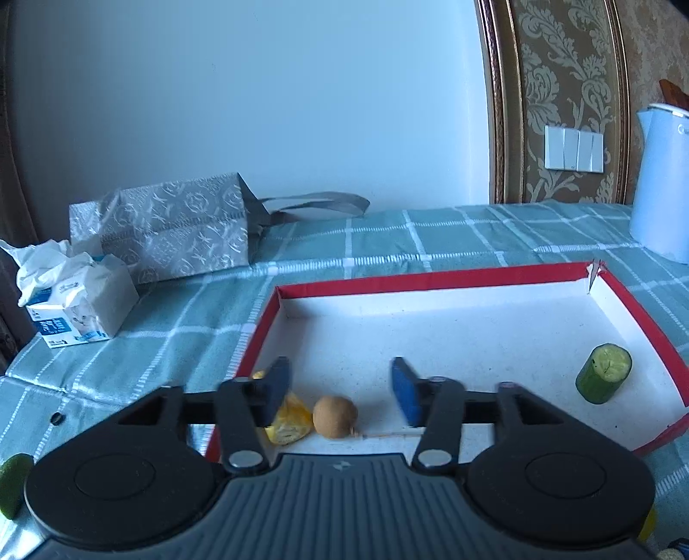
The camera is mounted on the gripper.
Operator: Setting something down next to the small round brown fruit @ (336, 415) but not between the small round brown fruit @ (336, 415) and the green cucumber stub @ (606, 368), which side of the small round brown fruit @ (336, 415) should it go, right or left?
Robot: left
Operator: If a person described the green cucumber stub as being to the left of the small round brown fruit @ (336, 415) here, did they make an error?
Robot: yes
